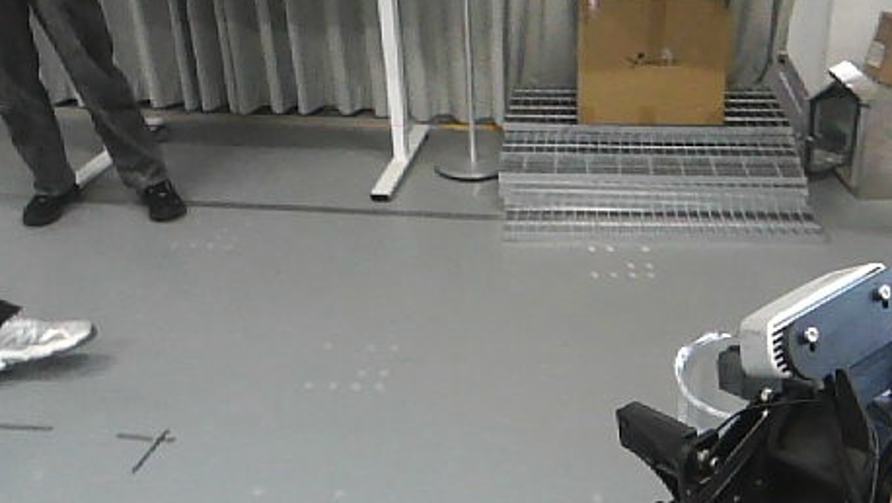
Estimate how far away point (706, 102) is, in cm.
308.9
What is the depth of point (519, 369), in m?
2.277
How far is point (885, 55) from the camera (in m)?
3.074
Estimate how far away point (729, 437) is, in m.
0.419
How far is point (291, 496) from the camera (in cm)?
194.1
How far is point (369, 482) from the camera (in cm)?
196.5
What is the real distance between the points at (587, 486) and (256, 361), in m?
0.934
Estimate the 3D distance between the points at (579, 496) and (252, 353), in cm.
95.8
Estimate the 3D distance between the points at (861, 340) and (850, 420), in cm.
3.2
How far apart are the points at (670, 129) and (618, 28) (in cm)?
37.9
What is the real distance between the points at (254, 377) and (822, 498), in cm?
211.5
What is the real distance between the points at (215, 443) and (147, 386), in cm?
36.9
